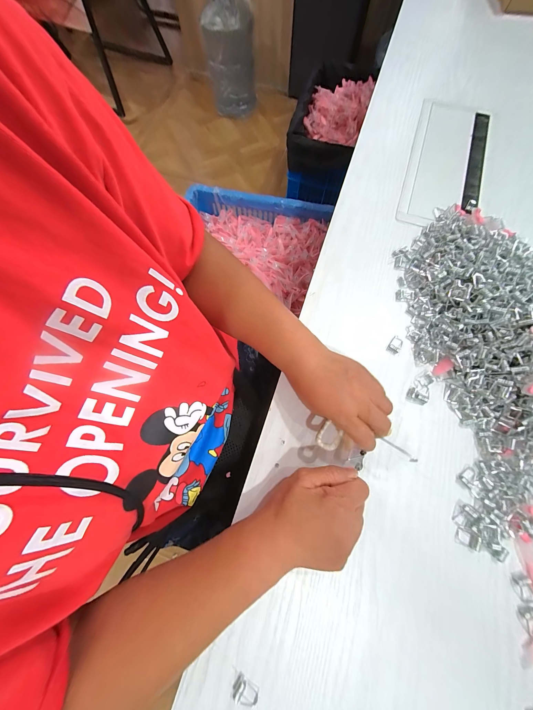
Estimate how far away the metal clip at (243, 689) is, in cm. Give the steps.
Opposite edges: (241, 672), (241, 706)
Real size ≈ 3.2 cm
Apparent size = 706 − 672 = 34 px
Focal length ≈ 250 px
Distance from the camera = focal length × real size / apparent size = 250 × 3.2 / 34 = 23.5 cm
